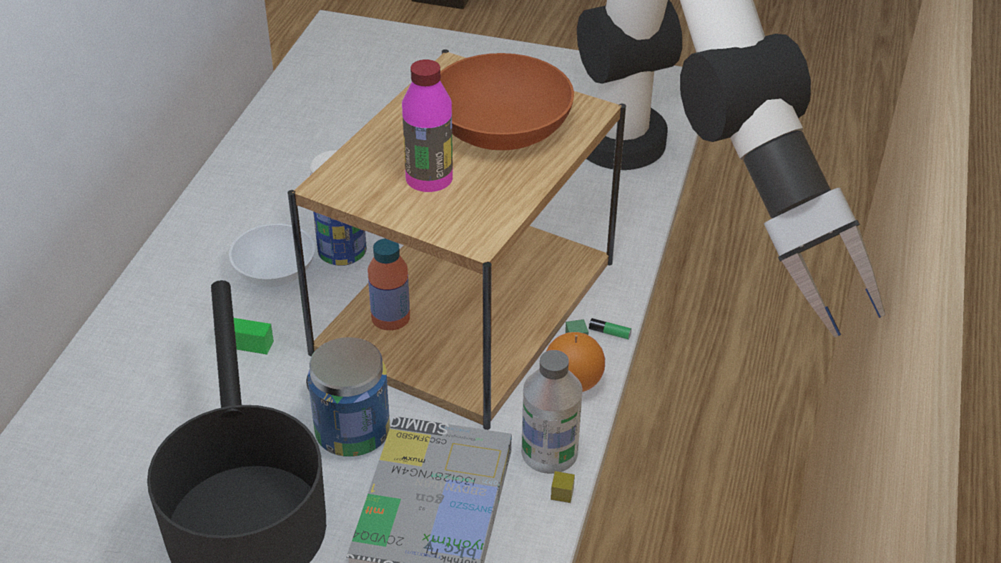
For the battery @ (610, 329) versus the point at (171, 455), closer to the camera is the point at (171, 455).
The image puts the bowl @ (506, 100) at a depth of 1.51 m.
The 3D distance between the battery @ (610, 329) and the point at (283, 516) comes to 0.45 m.
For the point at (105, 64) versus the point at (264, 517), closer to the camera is the point at (264, 517).
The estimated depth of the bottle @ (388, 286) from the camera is 1.51 m.
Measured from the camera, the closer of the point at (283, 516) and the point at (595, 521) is the point at (283, 516).
